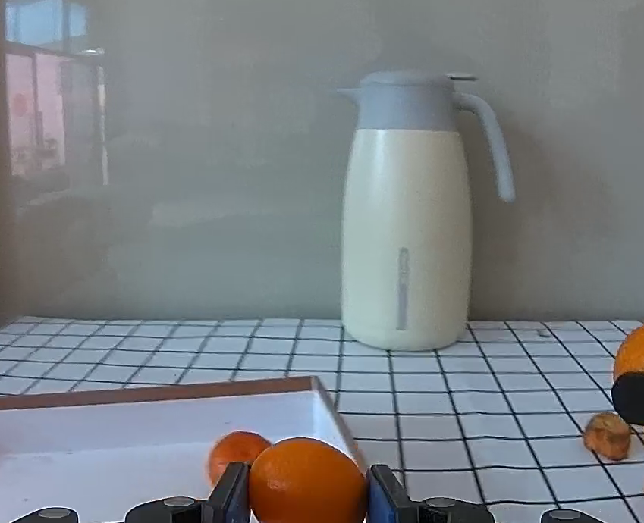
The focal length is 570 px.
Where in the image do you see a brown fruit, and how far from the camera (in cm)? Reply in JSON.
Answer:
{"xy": [607, 434], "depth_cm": 34.9}

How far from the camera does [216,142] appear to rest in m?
0.66

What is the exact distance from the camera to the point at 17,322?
0.67 meters

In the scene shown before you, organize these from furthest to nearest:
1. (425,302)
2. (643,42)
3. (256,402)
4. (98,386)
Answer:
1. (643,42)
2. (425,302)
3. (98,386)
4. (256,402)

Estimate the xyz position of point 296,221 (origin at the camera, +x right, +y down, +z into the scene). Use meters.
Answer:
(-0.029, -0.047, 0.668)

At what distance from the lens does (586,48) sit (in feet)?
1.99

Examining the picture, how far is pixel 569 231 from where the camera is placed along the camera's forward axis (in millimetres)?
648

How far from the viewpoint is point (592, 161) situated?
631 millimetres

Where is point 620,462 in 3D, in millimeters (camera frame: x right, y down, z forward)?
(214, 136, 345)

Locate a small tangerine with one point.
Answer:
(236, 452)

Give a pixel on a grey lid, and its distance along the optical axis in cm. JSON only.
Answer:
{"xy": [406, 106], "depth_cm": 52.7}

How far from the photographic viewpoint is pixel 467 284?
0.58 metres

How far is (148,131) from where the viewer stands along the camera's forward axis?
65.8 cm

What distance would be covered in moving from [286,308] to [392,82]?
30.1 centimetres

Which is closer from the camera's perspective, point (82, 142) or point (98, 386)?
point (98, 386)

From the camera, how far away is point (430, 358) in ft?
1.78

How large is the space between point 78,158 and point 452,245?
0.47 metres

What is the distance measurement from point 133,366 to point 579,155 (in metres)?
0.56

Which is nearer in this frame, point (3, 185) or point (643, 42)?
point (643, 42)

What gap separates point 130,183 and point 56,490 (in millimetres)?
436
